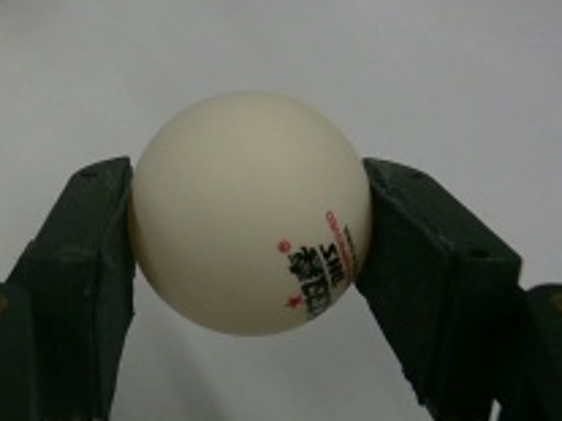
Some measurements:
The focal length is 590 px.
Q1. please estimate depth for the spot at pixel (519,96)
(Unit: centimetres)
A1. 21.8cm

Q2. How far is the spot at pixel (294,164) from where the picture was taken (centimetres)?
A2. 7.4cm

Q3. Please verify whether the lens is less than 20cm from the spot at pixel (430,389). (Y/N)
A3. Y

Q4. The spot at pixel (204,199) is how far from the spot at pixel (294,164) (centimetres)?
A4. 1.2cm

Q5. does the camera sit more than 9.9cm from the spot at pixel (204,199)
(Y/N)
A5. N

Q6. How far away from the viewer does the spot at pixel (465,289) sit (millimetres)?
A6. 75mm

